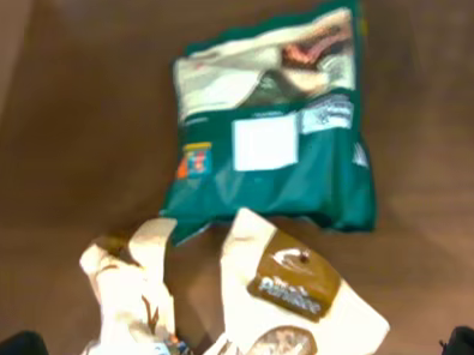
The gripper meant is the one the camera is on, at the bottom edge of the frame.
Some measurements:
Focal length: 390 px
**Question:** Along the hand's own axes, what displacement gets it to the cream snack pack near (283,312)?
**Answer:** Right by 0.9 in, then down by 5.1 in, then forward by 6.6 in.

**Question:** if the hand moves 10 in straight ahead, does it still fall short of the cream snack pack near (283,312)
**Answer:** No.

